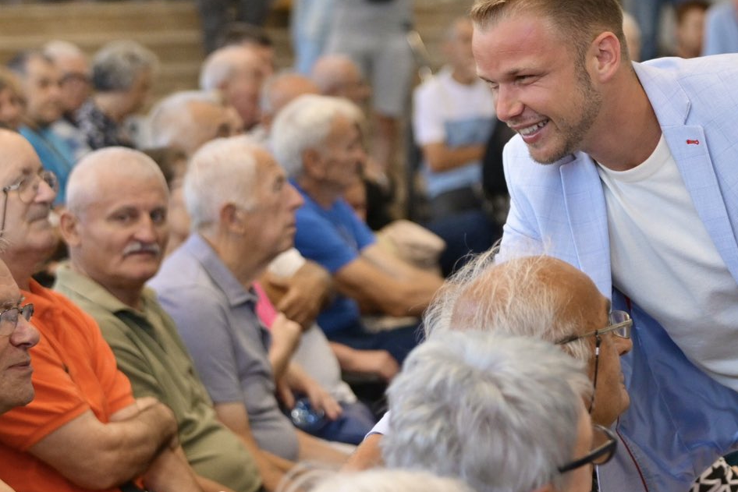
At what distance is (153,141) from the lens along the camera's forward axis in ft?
18.2

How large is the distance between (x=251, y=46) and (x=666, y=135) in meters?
5.12

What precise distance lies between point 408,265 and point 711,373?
3.07 m

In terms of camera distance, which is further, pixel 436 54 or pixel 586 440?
pixel 436 54

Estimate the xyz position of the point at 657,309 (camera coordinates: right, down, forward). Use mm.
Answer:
(420, 92, 2401)

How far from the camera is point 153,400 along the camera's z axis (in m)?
3.33

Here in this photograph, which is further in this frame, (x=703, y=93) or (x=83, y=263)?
(x=83, y=263)

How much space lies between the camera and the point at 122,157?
12.1ft

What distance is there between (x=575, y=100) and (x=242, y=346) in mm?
1815

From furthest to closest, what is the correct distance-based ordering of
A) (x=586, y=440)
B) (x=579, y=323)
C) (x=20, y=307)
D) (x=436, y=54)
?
(x=436, y=54), (x=20, y=307), (x=579, y=323), (x=586, y=440)

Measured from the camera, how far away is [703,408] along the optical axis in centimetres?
255

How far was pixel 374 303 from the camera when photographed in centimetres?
509

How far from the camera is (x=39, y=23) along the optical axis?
1040 cm

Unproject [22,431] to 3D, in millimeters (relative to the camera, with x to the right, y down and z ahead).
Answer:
(-639, 343, 3100)

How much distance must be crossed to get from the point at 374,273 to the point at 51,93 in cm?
200

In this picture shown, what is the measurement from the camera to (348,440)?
443 centimetres

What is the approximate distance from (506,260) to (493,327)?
208 mm

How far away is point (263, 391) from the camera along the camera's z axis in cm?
403

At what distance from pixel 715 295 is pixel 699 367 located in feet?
0.67

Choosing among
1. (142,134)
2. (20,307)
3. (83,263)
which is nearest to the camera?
(20,307)

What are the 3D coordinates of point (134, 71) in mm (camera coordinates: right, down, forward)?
(-925, -691, 6638)

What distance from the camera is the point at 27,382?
107 inches

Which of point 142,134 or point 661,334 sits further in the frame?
point 142,134
